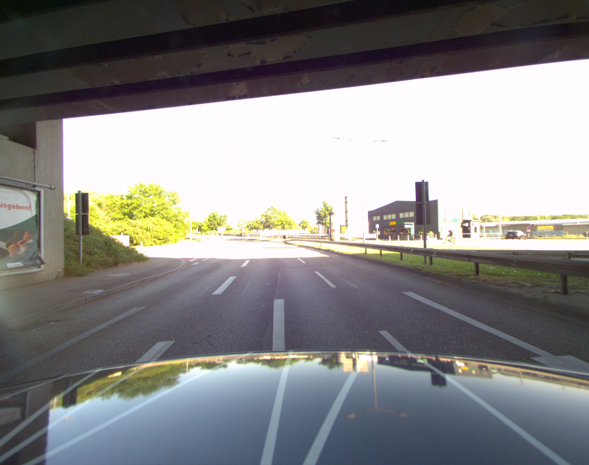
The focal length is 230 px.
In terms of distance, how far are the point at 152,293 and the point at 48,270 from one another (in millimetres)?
4008

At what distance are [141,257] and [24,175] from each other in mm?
8034

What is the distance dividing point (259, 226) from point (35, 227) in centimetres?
6474

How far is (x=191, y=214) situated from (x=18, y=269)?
56.0 meters

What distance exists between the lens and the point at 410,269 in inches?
349

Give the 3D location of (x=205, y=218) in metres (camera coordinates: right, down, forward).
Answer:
(-25.77, -4.12, 65.93)

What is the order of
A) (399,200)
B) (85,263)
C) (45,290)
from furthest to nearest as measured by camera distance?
(399,200), (85,263), (45,290)

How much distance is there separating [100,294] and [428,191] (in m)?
12.3

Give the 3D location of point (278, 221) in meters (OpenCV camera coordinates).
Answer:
(-3.71, -2.42, 51.15)

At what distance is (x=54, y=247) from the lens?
7.99m

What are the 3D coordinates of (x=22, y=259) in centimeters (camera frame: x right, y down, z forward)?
(-835, 85, 689)

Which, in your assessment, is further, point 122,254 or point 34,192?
point 122,254

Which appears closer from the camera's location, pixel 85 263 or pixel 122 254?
pixel 85 263

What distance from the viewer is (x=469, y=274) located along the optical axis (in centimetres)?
761

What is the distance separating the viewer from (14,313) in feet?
16.2

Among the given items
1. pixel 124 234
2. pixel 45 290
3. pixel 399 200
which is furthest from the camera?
pixel 399 200

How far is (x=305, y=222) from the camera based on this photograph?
66.2 m

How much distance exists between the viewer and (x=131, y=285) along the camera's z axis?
790 centimetres

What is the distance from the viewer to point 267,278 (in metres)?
9.06

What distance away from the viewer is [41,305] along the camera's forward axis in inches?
218

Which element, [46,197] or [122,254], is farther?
[122,254]

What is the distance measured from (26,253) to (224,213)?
51147 millimetres

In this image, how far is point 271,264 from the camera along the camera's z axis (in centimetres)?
1355
